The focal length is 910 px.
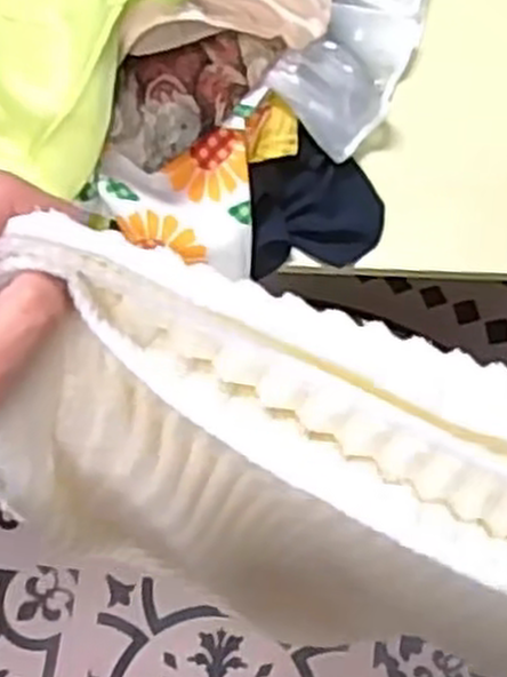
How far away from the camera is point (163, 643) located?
1.447 meters

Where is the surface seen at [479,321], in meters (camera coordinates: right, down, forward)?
(0.408, -0.027, 1.622)

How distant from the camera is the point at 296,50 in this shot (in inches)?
33.48

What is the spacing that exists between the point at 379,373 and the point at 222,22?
0.572m

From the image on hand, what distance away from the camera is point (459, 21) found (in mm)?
1362

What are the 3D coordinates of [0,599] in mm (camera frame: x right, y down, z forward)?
(-422, 439, 1507)

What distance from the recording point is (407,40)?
0.918m

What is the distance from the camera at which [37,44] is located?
0.753 meters

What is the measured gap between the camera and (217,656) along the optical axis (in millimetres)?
1428

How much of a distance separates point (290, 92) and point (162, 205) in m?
0.155

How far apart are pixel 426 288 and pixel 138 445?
1318 millimetres

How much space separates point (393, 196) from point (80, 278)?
1.200m

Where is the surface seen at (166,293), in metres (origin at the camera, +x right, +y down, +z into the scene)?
(-0.029, -0.014, 0.308)

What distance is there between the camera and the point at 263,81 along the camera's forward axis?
0.831m

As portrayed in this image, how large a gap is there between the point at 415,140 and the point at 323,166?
0.596 metres

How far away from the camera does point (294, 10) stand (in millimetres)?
812

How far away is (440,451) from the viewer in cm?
32.8

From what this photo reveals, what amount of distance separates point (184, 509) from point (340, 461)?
0.400 ft
